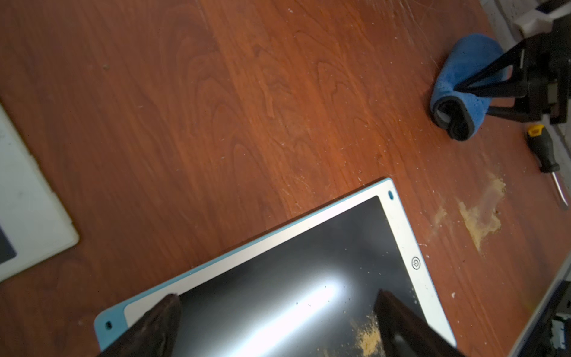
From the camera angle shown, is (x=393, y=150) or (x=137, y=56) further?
(x=393, y=150)

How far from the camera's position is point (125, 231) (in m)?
0.14

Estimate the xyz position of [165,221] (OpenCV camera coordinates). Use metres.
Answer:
(-0.090, 0.030, 0.149)

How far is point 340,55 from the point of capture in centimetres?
25.5

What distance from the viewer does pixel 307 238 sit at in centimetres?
18.6

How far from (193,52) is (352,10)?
22.3 centimetres

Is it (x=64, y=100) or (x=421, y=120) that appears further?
(x=421, y=120)

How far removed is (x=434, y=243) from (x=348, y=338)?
15.0cm

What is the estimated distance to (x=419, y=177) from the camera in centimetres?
26.0

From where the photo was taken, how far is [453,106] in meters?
0.29

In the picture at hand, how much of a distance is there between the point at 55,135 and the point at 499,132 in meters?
0.56

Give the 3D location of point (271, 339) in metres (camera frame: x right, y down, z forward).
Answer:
(-0.011, 0.119, 0.157)

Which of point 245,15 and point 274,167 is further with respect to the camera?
point 245,15

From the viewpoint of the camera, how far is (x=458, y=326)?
0.23m

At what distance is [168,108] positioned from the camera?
0.551 feet

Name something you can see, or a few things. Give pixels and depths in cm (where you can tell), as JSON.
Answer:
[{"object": "screwdriver", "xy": [544, 155]}, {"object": "screen", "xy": [308, 273], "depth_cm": 17.9}, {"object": "crumpled blue cloth", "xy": [461, 76], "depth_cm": 29.5}]

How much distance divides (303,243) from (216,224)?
0.08 meters

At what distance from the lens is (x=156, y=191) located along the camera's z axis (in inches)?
5.97
